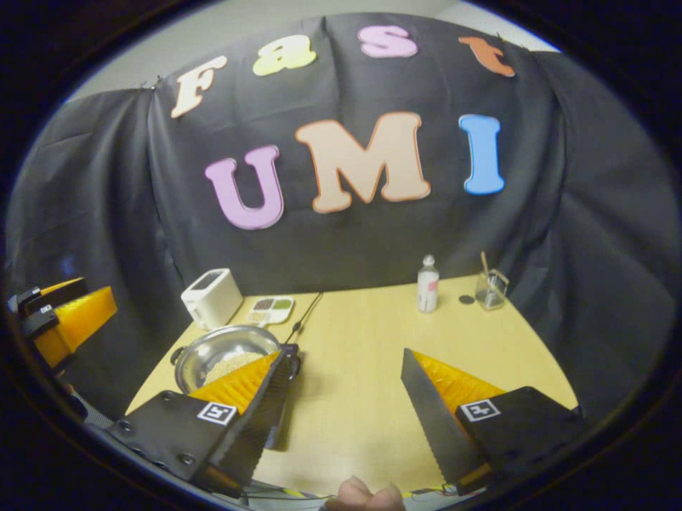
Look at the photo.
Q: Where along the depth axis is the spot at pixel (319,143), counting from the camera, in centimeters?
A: 60.6 centimeters.
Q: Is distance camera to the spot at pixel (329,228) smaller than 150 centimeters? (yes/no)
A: Yes.
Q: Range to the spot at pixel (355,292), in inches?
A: 33.0 inches.
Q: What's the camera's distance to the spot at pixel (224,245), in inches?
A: 29.1 inches.
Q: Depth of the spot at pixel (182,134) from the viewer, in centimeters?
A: 51.1 centimeters.
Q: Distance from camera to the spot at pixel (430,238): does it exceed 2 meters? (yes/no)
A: No.
